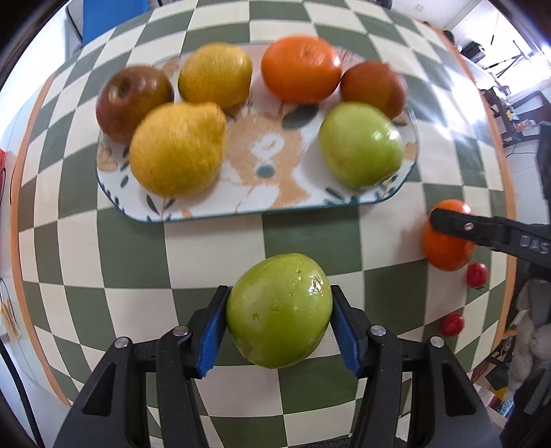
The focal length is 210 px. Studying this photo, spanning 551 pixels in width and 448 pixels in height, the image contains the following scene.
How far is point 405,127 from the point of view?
5.60 inches

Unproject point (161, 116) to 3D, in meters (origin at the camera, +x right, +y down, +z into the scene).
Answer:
(-0.061, -0.061, 0.086)

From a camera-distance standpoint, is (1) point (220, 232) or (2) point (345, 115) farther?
(1) point (220, 232)

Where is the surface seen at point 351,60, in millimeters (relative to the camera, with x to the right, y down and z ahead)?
(69, -162, 138)

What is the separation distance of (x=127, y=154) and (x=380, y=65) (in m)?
0.21

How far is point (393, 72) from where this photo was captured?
0.334 feet

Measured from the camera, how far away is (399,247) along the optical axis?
166 mm

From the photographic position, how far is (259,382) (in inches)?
6.14

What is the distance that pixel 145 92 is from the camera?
3.67 inches

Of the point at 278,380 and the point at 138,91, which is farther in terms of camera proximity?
the point at 278,380

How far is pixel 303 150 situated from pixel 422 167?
12.8 centimetres

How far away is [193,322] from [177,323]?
8.9 centimetres

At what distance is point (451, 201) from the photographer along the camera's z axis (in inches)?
5.07

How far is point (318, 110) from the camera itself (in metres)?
0.15

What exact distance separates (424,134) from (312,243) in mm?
175

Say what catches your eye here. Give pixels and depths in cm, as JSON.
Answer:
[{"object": "red apple", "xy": [132, 102], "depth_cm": 9.1}, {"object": "patterned plate", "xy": [240, 203], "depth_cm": 13.2}, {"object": "brownish-red fruit", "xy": [373, 88], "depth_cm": 10.7}, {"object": "green apple", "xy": [360, 145], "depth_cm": 10.8}, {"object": "green-and-cream checkered table", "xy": [214, 255], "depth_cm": 15.3}]

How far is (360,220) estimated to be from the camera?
0.533 feet
